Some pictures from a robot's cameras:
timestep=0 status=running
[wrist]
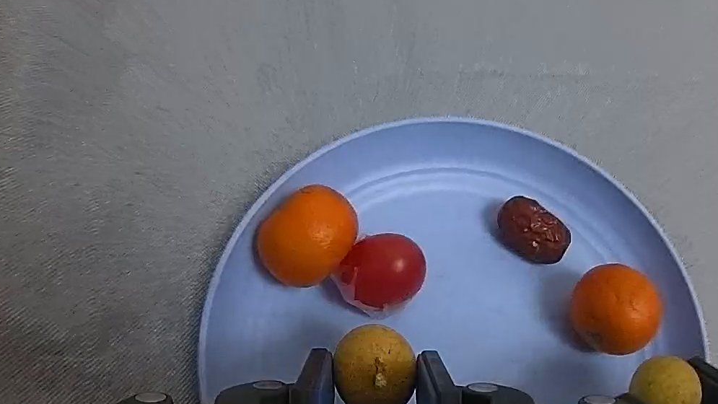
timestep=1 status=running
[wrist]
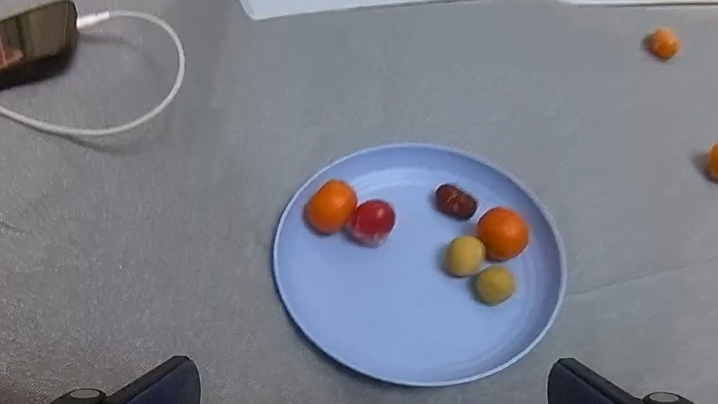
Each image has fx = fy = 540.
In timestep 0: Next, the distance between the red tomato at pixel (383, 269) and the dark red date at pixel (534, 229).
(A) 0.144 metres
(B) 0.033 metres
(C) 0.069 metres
(C)
